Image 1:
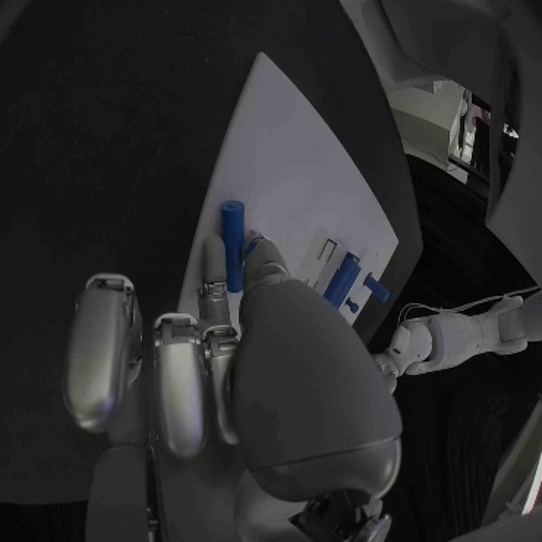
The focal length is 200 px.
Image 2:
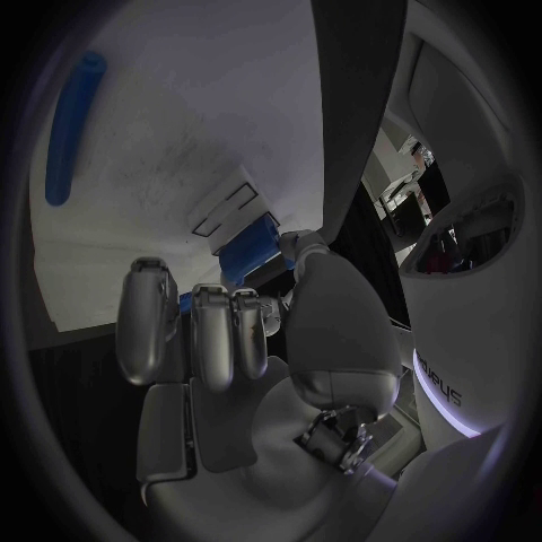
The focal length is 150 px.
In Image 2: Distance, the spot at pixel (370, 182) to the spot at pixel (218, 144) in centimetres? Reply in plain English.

About 157.4 centimetres, straight-line.

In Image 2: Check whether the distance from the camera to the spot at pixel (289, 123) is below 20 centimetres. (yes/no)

yes

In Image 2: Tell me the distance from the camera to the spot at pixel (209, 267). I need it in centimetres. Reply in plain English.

Its depth is about 21.7 centimetres.

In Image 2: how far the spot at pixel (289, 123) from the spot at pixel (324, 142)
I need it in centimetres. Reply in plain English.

Best guess: 4.7 centimetres.

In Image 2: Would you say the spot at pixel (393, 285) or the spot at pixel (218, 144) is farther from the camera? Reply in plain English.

The spot at pixel (393, 285), it's more distant.

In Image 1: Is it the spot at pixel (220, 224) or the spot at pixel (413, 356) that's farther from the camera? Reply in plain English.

The spot at pixel (413, 356), by depth.

